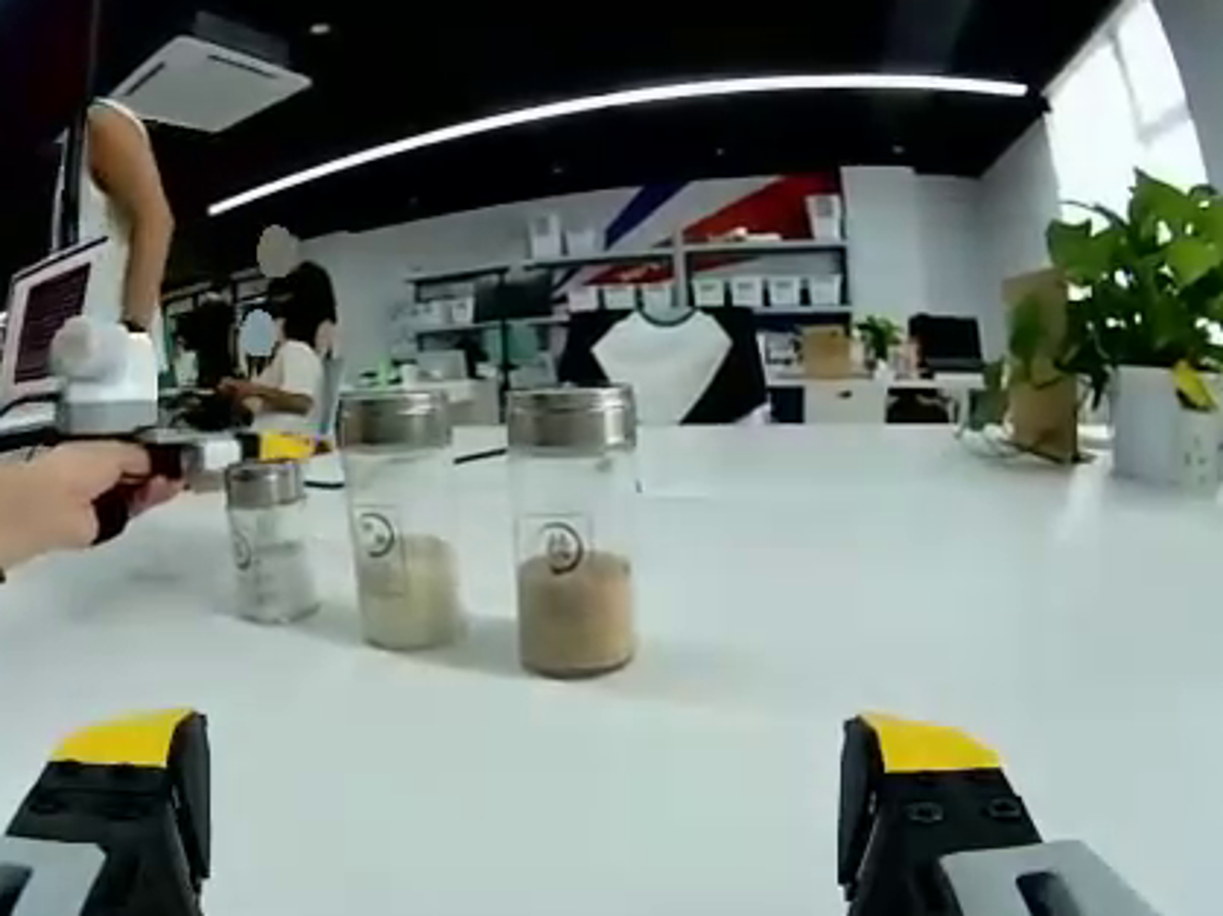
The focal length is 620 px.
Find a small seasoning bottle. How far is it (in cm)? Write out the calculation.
Position in the image: (398, 430)
Endpoints: (350, 523), (449, 517)
Span in the image = √((449 - 350)² + (523 - 517)²) = 99 px
True span ≈ 4.7 cm
Distance from the camera = focal length × true span / span in the image = 620 × 4.7 / 99 = 29.4 cm
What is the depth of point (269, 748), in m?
0.201
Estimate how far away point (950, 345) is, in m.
2.550
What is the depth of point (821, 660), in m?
0.243
